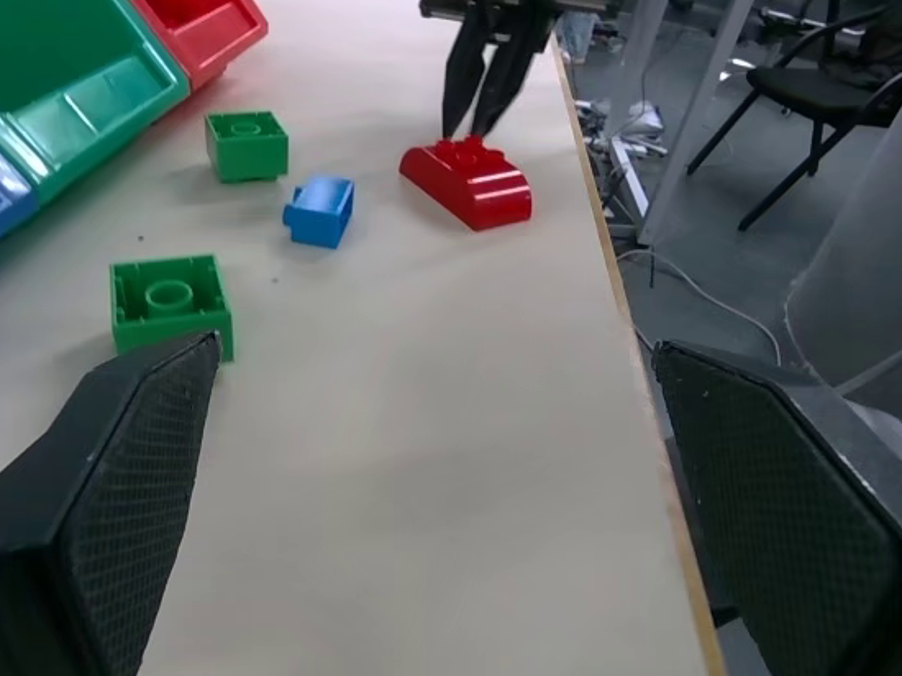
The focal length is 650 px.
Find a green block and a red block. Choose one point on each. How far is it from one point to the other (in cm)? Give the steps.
Green block: pixel (161, 299), depth ≈ 19.5 cm
Red block: pixel (468, 176), depth ≈ 28.7 cm
Difference across the image ≈ 11.8 cm
Depth difference = 28.7 - 19.5 = 9.2 cm
Total distance = √(difference across the image² + depth difference²) = √(11.8² + 9.2²) = 15.0 cm
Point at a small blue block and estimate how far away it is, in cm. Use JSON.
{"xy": [318, 212], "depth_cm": 25.4}
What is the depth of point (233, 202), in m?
0.281
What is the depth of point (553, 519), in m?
0.165
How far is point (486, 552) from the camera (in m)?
0.155
